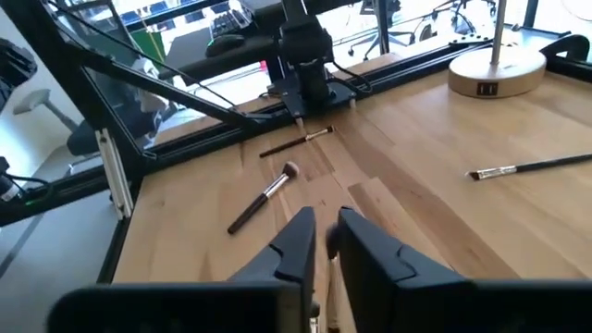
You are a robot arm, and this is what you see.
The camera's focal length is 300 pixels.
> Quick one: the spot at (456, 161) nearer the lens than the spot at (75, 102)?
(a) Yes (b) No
a
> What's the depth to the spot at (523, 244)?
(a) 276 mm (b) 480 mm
a
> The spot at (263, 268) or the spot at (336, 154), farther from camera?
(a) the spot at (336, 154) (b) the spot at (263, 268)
a
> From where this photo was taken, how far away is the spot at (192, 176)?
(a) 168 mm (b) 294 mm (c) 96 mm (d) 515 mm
d
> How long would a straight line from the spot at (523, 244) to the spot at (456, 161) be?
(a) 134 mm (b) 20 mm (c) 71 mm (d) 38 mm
a
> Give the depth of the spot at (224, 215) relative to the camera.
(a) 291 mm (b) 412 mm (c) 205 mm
b
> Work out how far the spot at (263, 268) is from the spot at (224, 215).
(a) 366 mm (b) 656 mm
a
